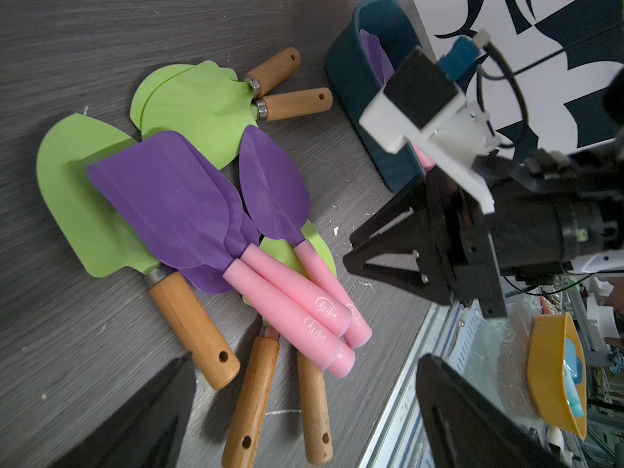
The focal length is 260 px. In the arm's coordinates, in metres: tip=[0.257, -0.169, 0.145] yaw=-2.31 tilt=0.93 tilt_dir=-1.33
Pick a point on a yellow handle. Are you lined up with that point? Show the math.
Yellow handle: at (214, 358)
Spot straight below the gripper: (211, 339)
Gap right in the picture ~ 0.003 m
Gap up in the picture ~ -0.011 m
Picture right, in the arm's axes = (cos(yaw), sin(yaw)) = (cos(-2.31), sin(-2.31)) = (-0.674, -0.739)
Picture up, in the arm's axes = (-sin(yaw), cos(yaw)) = (0.739, -0.674)
Move = gap right * picture right + gap up * picture up = 0.003 * (-0.674, -0.739) + (-0.011) * (0.739, -0.674) = (-0.010, 0.005) m
Goal = tip + move = (0.257, -0.169) + (-0.010, 0.005) = (0.247, -0.164) m
Length of the move = sqrt((-0.010)**2 + 0.005**2) = 0.011 m
Lined up (within 0.02 m)? 0.011 < 0.02, so yes
